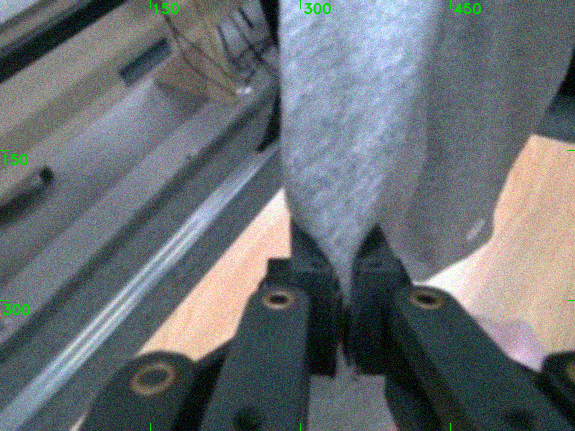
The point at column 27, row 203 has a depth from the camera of 1.56m.
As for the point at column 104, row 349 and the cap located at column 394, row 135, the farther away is the point at column 104, row 349.
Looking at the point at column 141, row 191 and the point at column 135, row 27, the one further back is the point at column 141, row 191.
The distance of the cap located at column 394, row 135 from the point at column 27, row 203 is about 1.82m.
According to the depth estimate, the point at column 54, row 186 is 1.59m from the camera.
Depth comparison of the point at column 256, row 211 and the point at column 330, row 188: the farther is the point at column 256, row 211.
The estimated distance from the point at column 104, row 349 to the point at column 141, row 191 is 0.59m.
